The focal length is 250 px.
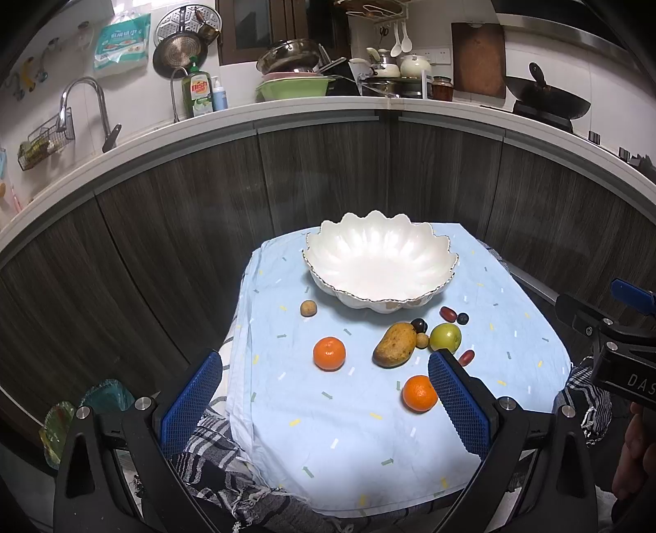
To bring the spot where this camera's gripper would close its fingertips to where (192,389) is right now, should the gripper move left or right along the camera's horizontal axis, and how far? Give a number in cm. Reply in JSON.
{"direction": "left", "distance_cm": 4.8}

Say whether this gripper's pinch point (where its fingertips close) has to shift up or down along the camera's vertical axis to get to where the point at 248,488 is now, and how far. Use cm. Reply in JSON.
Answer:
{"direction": "down", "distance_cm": 16.6}

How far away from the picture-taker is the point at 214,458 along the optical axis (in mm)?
190

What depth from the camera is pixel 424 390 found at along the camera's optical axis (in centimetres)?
25.7

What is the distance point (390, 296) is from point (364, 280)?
0.062 meters

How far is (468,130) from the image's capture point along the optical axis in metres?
0.486

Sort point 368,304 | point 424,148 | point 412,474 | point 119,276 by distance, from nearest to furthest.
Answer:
point 412,474
point 368,304
point 119,276
point 424,148

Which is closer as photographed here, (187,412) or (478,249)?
(187,412)

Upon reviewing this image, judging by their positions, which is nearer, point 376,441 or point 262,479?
point 262,479

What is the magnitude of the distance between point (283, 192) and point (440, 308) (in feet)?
1.533

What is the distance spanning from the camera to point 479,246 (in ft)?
1.719

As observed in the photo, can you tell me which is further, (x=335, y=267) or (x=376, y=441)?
(x=335, y=267)

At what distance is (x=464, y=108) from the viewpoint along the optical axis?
44.4cm

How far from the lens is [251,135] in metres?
0.494

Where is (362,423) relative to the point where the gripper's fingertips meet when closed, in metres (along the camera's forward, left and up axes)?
(0.136, -0.045, -0.140)

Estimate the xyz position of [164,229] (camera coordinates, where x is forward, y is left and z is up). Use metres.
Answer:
(0.484, 0.366, 0.111)

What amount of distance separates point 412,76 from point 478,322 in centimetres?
113.1

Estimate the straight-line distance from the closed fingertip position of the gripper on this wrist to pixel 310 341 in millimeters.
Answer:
250

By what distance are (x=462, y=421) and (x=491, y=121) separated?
637 millimetres

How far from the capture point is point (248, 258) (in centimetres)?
66.3

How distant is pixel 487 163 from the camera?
490mm

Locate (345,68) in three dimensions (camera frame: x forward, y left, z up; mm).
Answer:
(886, -94, 1000)

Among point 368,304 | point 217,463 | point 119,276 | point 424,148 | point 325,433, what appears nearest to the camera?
point 217,463

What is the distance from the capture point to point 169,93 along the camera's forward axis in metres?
0.606

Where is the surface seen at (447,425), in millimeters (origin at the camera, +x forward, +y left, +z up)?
(246, -151, -181)

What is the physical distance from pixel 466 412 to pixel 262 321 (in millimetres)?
370

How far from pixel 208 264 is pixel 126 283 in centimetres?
22.9
